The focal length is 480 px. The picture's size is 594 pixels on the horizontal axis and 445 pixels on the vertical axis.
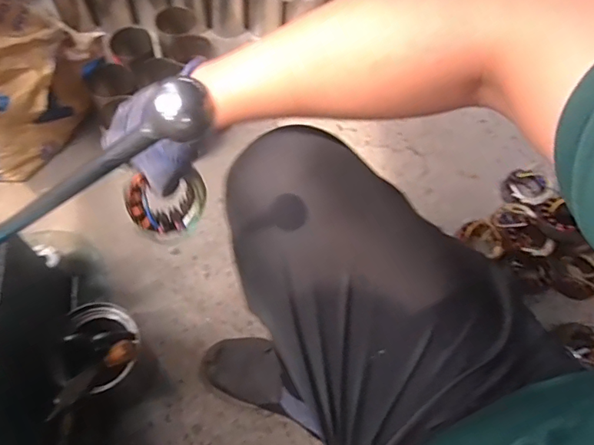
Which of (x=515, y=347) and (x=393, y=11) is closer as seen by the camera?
(x=393, y=11)

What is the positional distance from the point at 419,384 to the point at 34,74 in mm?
736

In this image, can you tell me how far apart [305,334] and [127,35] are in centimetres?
81.1

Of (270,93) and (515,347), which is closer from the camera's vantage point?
(270,93)

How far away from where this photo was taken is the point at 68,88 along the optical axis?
879 millimetres

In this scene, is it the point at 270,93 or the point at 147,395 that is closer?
the point at 270,93

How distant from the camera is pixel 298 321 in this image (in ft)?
1.352

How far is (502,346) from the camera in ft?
1.375

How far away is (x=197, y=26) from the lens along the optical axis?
1.135m

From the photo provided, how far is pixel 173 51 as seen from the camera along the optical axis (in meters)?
0.988

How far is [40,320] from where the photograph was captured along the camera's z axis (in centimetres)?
65.3

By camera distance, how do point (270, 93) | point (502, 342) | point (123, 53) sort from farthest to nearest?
point (123, 53)
point (502, 342)
point (270, 93)

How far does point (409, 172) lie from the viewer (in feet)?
3.298

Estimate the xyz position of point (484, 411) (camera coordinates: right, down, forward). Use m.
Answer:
(0.144, 0.146, 0.392)

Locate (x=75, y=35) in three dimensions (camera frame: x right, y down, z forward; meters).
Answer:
(-0.434, -0.367, 0.888)

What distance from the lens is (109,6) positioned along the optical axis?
3.501ft

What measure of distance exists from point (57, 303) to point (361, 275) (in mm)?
522

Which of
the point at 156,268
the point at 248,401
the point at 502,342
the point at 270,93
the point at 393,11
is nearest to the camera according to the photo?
the point at 393,11

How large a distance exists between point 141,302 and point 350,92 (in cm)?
63.2

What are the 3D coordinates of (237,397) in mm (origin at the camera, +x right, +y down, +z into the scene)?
(-95, 271, 752)

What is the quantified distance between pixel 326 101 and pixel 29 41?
0.672 metres

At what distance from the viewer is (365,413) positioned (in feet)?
1.407
